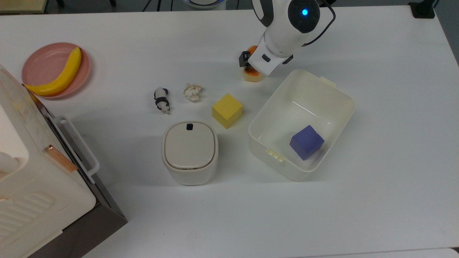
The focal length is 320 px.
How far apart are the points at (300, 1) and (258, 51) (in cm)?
16.4
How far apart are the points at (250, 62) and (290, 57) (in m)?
0.167
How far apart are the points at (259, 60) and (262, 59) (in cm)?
0.8
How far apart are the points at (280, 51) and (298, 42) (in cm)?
6.9
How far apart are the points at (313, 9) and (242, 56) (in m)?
0.274
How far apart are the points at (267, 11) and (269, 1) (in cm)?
2.0
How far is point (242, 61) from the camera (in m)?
0.877
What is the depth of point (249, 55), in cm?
86.2
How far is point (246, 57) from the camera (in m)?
0.859
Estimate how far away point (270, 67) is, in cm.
76.2
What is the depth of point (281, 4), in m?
0.638
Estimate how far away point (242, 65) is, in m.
0.905
